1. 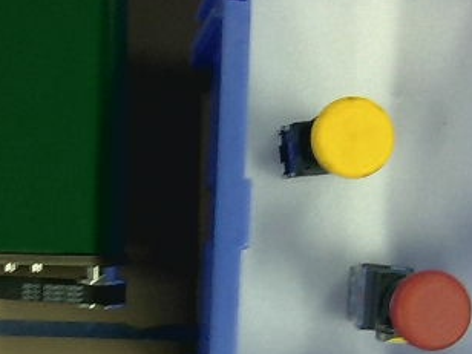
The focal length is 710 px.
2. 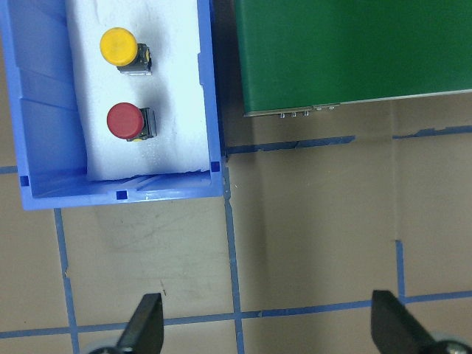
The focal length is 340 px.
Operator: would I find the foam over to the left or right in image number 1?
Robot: right
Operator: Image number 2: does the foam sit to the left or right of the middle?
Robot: left
